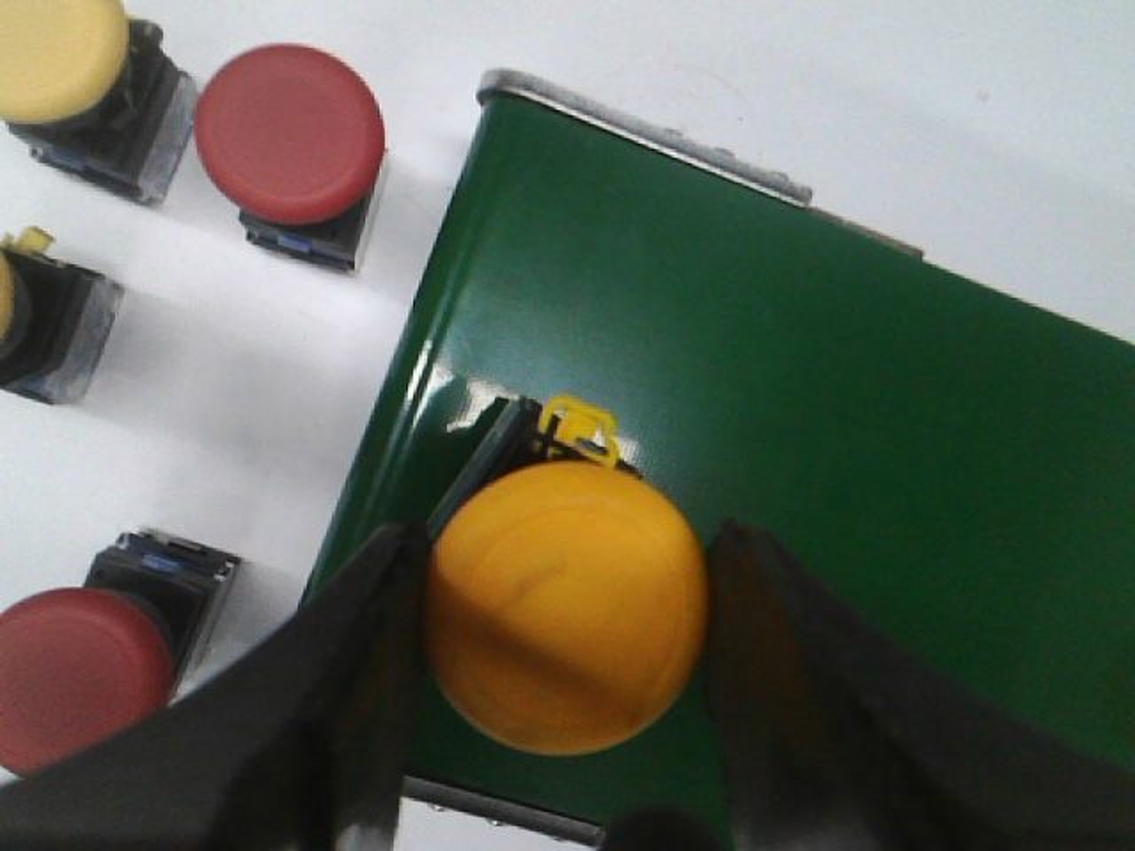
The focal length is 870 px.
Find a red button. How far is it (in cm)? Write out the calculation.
Location: (289, 123)
Endpoints: (225, 68), (356, 199)
Size in the image = sqrt((356 - 225)^2 + (199 - 68)^2) = 185 px
Real size ≈ 3.7 cm
Depth = focal length * real size / size in the image = 870 * 3.7 / 185 = 17.4 cm
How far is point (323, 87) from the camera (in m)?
0.18
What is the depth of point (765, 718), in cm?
10.2
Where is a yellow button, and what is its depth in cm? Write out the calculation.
Location: (570, 594)
Endpoints: (567, 461), (567, 754)
Size in the image = 754 - 461 = 293 px
Real size ≈ 4.1 cm
Depth = focal length * real size / size in the image = 870 * 4.1 / 293 = 12.2 cm
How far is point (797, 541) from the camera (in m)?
0.20
